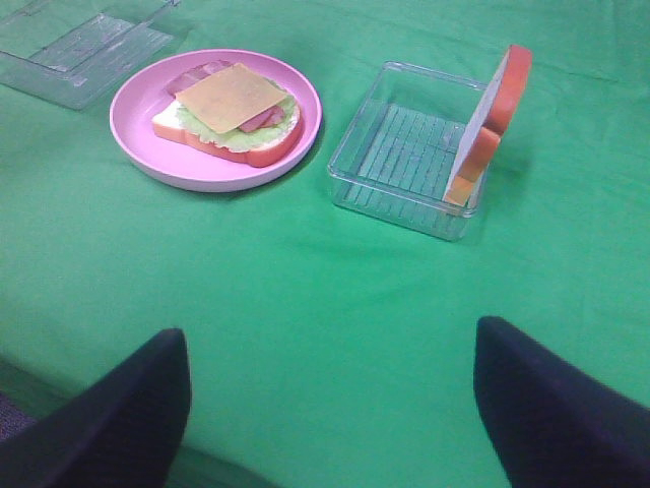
| measured depth of the plate located at <181, 167> (m) | 0.487 |
| the plate located at <181, 167> lateral position vs fingertips (m; use signs: + is right) | -0.130 |
